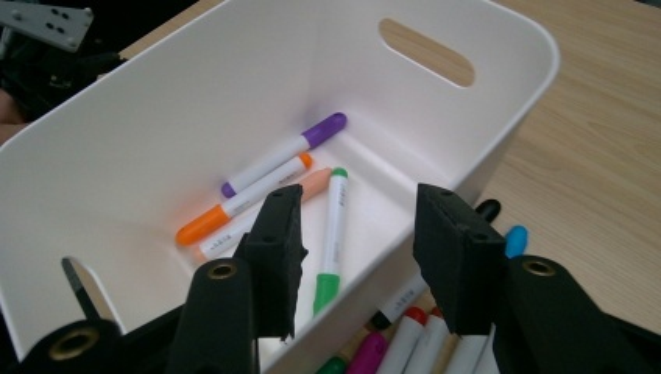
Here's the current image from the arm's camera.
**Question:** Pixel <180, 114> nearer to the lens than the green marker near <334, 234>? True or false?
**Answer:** true

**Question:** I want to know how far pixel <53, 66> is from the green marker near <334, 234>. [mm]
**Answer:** roughly 280 mm

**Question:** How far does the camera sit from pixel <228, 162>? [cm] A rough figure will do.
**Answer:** roughly 29 cm

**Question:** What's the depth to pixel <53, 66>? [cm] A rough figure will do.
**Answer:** roughly 29 cm

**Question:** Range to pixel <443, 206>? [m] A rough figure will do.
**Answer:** roughly 0.08 m

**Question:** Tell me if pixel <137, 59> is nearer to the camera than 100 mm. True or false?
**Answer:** false

